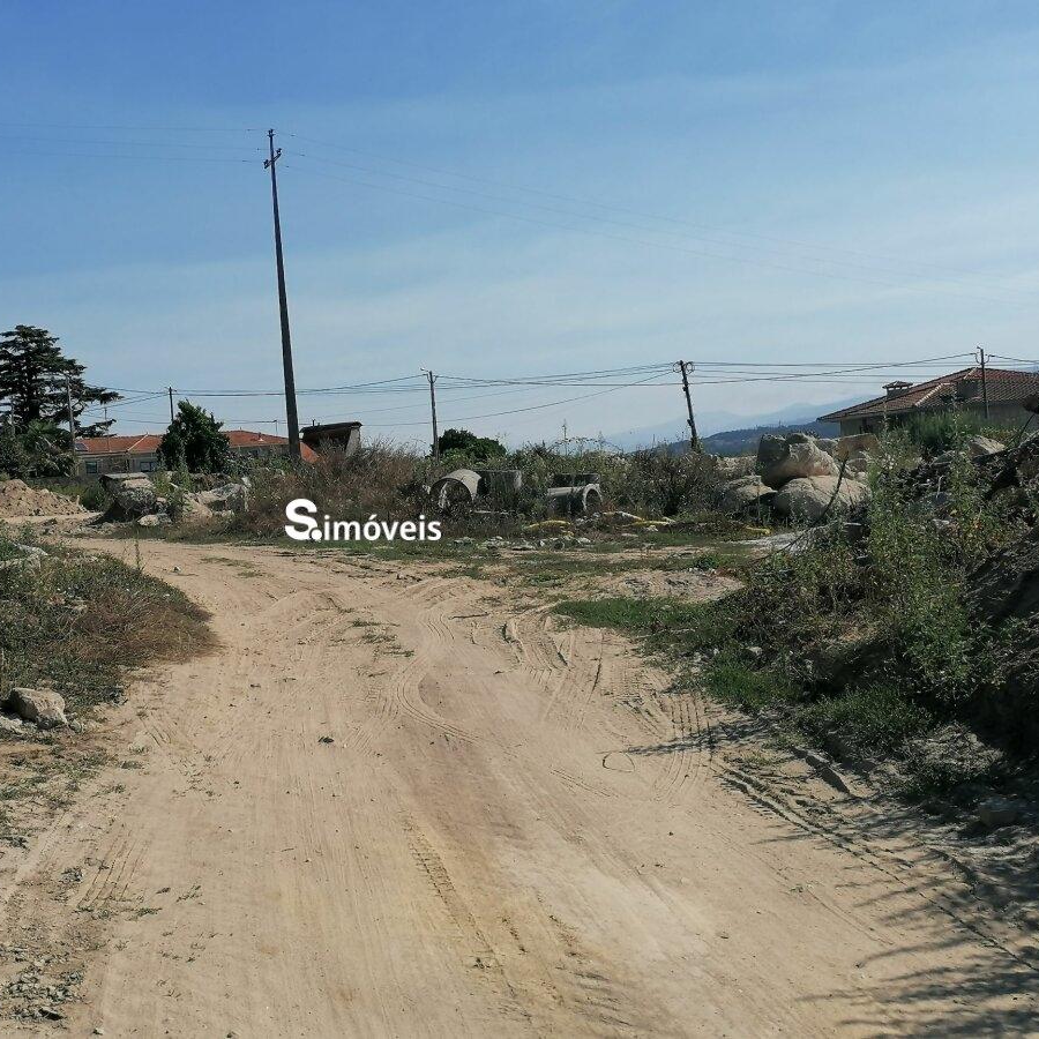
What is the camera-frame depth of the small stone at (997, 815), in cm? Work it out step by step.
Edges: (974, 813), (1020, 813)
Real span parallel to the image plane ≈ 24.5 cm
Span in the image = 1020 − 974 = 46 px
Focal length ≈ 1150 px
Distance = focal length × real span / span in the image = 1150 × 24.5 / 46 = 612.5 cm
